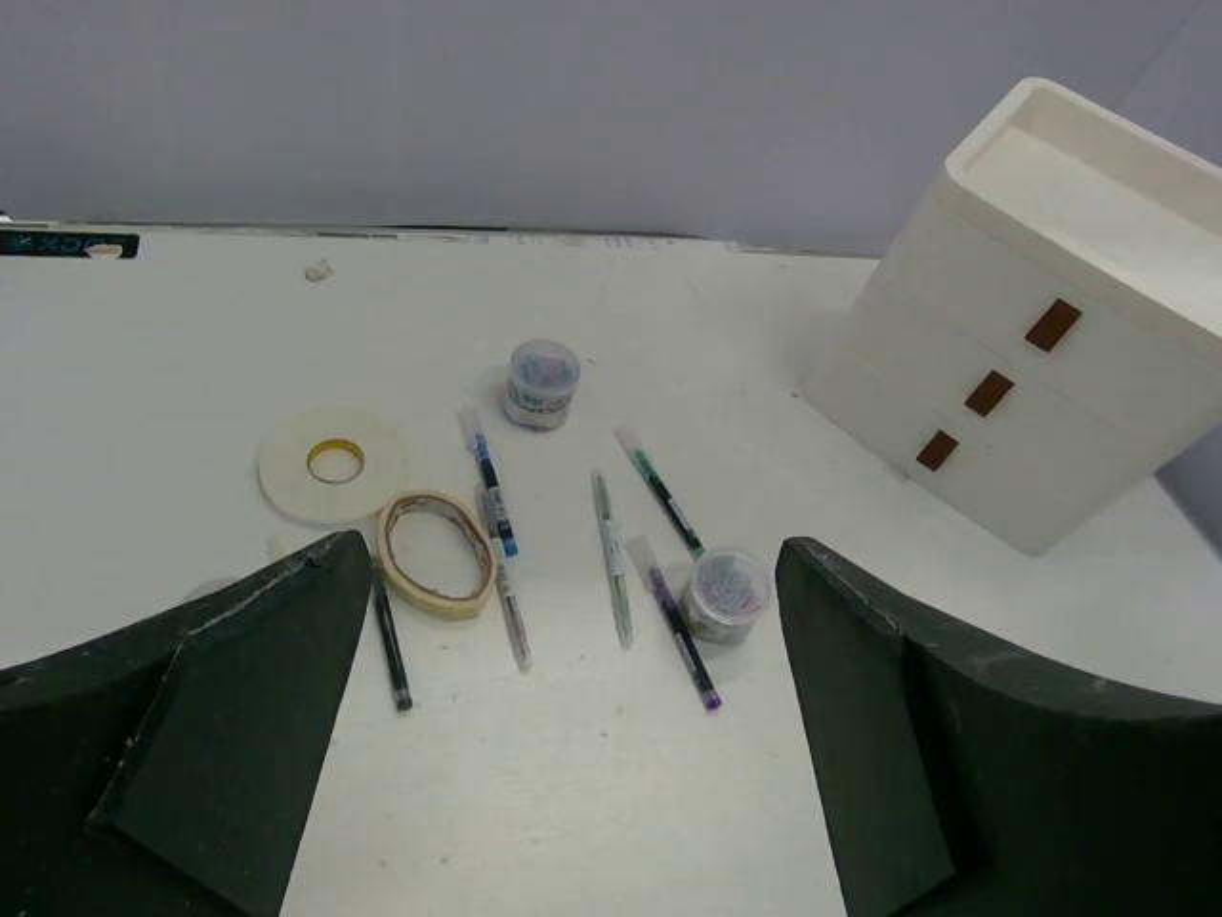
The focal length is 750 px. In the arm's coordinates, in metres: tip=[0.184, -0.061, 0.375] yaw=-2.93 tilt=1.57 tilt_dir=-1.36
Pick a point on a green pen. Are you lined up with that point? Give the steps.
Green pen: at (608, 526)
Where the gripper would land if lowered straight down: (434, 887)
Offset right in the image ≈ 0.099 m
Offset up in the image ≈ 0.258 m
Image right, in the arm's axes = (cos(yaw), sin(yaw)) = (cos(-2.93), sin(-2.93)) = (-0.978, -0.210)
Image up, in the arm's axes = (-sin(yaw), cos(yaw)) = (0.210, -0.978)
Move = offset right × image right + offset up × image up = 0.099 × (-0.978, -0.210) + 0.258 × (0.210, -0.978) = (-0.043, -0.273) m
New position = tip + move = (0.184, -0.061) + (-0.043, -0.273) = (0.141, -0.334) m
Distance to move = √((-0.043)² + (-0.273)²) = 0.276 m
Lined up (within 0.02 m)? 0.276 ≥ 0.02, so no
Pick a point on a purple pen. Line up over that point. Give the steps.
Purple pen: at (638, 549)
Where the gripper would land if lowered straight down: (434, 887)
Offset right in the image ≈ 0.126 m
Offset up in the image ≈ 0.242 m
Image right, in the arm's axes = (cos(yaw), sin(yaw)) = (cos(-2.93), sin(-2.93)) = (-0.978, -0.210)
Image up, in the arm's axes = (-sin(yaw), cos(yaw)) = (0.210, -0.978)
Move = offset right × image right + offset up × image up = 0.126 × (-0.978, -0.210) + 0.242 × (0.210, -0.978) = (-0.072, -0.263) m
New position = tip + move = (0.184, -0.061) + (-0.072, -0.263) = (0.112, -0.324) m
Distance to move = √((-0.072)² + (-0.263)²) = 0.273 m
Lined up before moving (within 0.02 m)? 0.273 ≥ 0.02, so no
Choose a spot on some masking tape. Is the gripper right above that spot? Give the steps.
Masking tape: at (413, 501)
Where the gripper would land if lowered straight down: (434, 887)
Offset right in the image ≈ -0.052 m
Offset up in the image ≈ 0.253 m
Image right, in the arm's axes = (cos(yaw), sin(yaw)) = (cos(-2.93), sin(-2.93)) = (-0.978, -0.210)
Image up, in the arm's axes = (-sin(yaw), cos(yaw)) = (0.210, -0.978)
Move = offset right × image right + offset up × image up = -0.052 × (-0.978, -0.210) + 0.253 × (0.210, -0.978) = (0.104, -0.237) m
New position = tip + move = (0.184, -0.061) + (0.104, -0.237) = (0.288, -0.298) m
Distance to move = √(0.104² + (-0.237)²) = 0.259 m
Lined up (within 0.02 m)? 0.259 ≥ 0.02, so no
